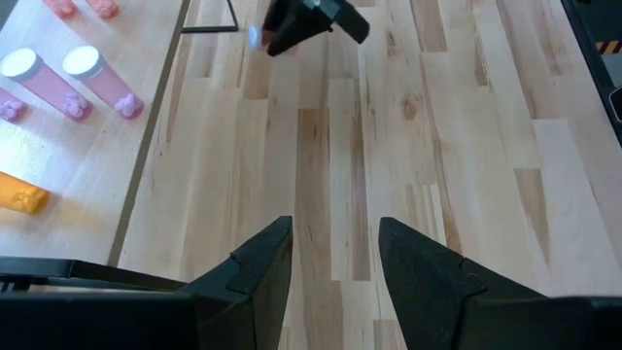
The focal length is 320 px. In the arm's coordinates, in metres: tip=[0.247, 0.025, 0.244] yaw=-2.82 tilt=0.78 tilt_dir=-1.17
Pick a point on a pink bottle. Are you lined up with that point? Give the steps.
Pink bottle: at (24, 68)
Going straight down, the gripper lands at: (343, 291)
Error right in the picture: about -0.221 m
Error up in the picture: about 0.137 m
Picture right, in the arm's axes = (cos(yaw), sin(yaw)) = (cos(-2.82), sin(-2.82)) = (-0.949, -0.316)
Picture up, in the arm's axes = (-sin(yaw), cos(yaw)) = (0.316, -0.949)
Move = error right * picture right + error up * picture up = -0.221 * (-0.949, -0.316) + 0.137 * (0.316, -0.949) = (0.253, -0.060) m
Goal = tip + move = (0.247, 0.025) + (0.253, -0.060) = (0.500, -0.035) m
Distance to move = sqrt(0.253^2 + (-0.060)^2) = 0.260 m
Lined up (within 0.02 m)? 0.260 >= 0.02, so no
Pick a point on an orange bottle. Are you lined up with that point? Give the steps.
Orange bottle: at (22, 200)
Going straight down, the gripper lands at: (343, 291)
Error right in the picture: about -0.255 m
Error up in the picture: about 0.060 m
Picture right, in the arm's axes = (cos(yaw), sin(yaw)) = (cos(-2.82), sin(-2.82)) = (-0.949, -0.316)
Picture up, in the arm's axes = (-sin(yaw), cos(yaw)) = (0.316, -0.949)
Move = error right * picture right + error up * picture up = -0.255 * (-0.949, -0.316) + 0.060 * (0.316, -0.949) = (0.261, 0.024) m
Goal = tip + move = (0.247, 0.025) + (0.261, 0.024) = (0.508, 0.049) m
Distance to move = sqrt(0.261^2 + 0.024^2) = 0.262 m
Lined up (within 0.02 m)? 0.262 >= 0.02, so no
